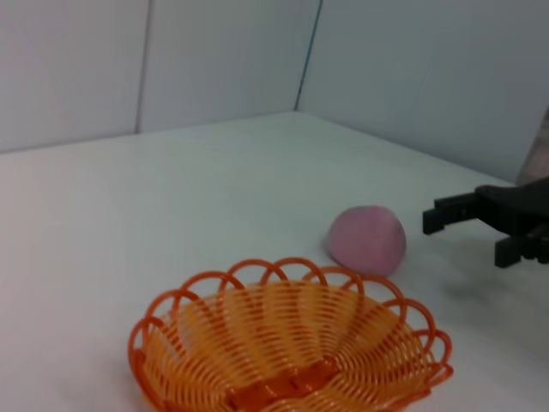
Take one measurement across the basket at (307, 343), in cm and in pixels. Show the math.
Actual size ~ 16.7 cm
Opposite edges: (130, 334), (447, 334)
Apparent size = 447 - 130 = 317 px
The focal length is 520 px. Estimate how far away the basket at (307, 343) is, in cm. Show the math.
Depth = focal length * actual size / apparent size = 520 * 16.7 / 317 = 27.4 cm
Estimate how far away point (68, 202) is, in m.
0.411
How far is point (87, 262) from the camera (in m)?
0.344
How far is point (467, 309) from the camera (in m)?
0.396
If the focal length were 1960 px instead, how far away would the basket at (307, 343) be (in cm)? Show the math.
Depth = focal length * actual size / apparent size = 1960 * 16.7 / 317 = 103.3 cm
